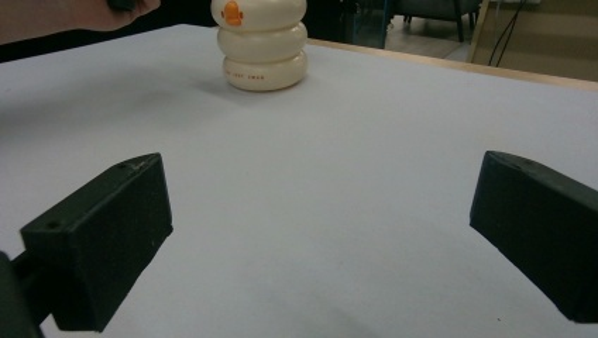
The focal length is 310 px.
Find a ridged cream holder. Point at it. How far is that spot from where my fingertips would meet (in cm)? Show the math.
Where the fingertips would meet: pixel (322, 186), depth ≈ 11.2 cm
Ridged cream holder: pixel (263, 31), depth ≈ 31.2 cm
Ahead = object depth - fingertip depth = 31.2 - 11.2 = 20.0 cm
Right of the fingertips ≈ -4.5 cm
Down from the fingertips ≈ -14.7 cm
Straight-line distance = √(ahead² + right² + down²) = √(20.0² + (-4.5)² + (-14.7)²) = 25.2 cm
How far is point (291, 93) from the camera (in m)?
0.347
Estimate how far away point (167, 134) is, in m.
0.283
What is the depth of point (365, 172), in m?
0.224
